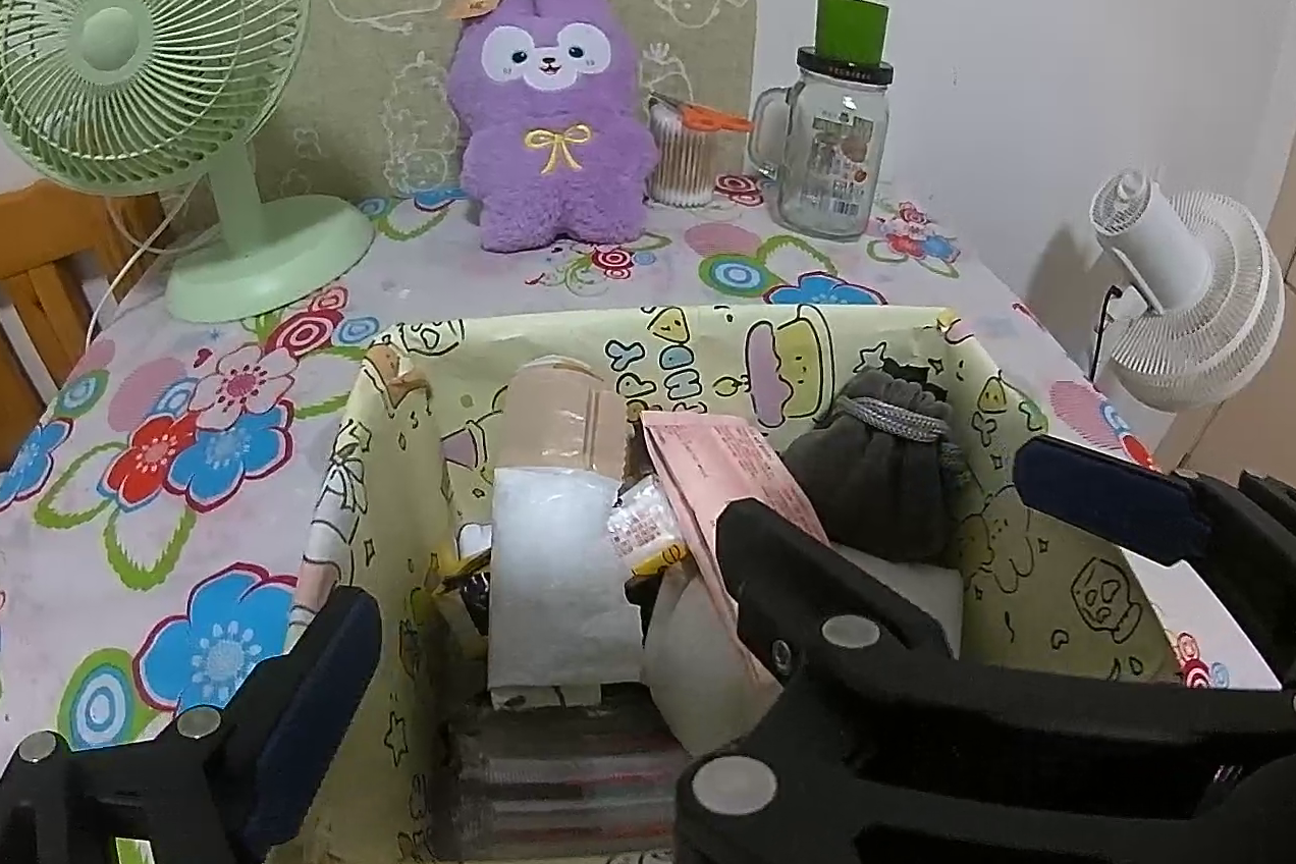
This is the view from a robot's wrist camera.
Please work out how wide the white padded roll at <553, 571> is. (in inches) 1.3 inches
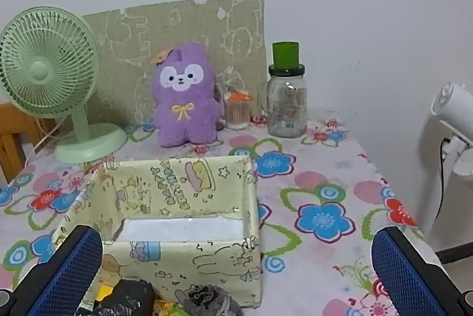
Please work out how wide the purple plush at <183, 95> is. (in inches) 5.5 inches
